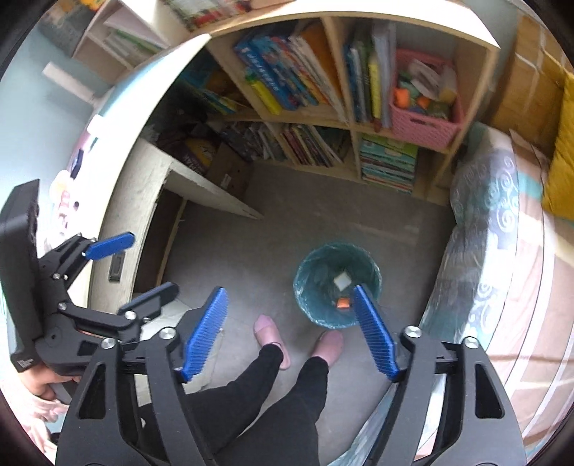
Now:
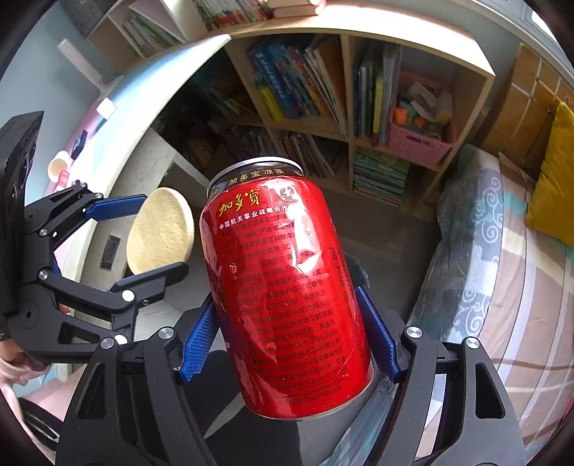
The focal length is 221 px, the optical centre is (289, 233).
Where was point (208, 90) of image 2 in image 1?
[201, 91]
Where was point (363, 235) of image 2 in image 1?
[375, 224]
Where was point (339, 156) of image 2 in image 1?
[346, 143]
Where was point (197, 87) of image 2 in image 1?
[190, 89]
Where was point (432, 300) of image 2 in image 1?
[448, 291]
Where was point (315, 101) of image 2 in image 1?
[311, 90]
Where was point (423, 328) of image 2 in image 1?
[439, 321]
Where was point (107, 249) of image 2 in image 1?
[114, 263]
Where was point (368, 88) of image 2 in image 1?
[362, 71]
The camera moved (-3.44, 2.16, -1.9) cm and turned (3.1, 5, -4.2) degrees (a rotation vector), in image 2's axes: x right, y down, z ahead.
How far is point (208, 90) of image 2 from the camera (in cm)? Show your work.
Same point in image 1: (201, 91)
Lens distortion: too large to triangulate
Depth ≈ 59.4 cm
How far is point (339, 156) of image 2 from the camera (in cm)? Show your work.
Same point in image 1: (346, 143)
Lens distortion: too large to triangulate
Depth ≈ 95.6 cm
